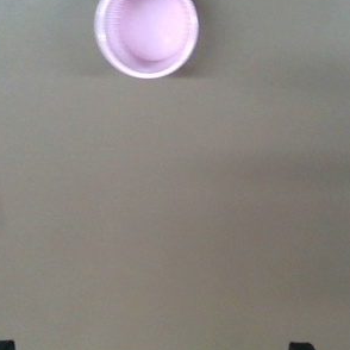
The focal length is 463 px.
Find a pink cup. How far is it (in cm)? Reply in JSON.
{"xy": [146, 26], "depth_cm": 49.9}
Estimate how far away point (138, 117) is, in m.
0.538
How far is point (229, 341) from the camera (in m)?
0.655
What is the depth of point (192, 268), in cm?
61.1
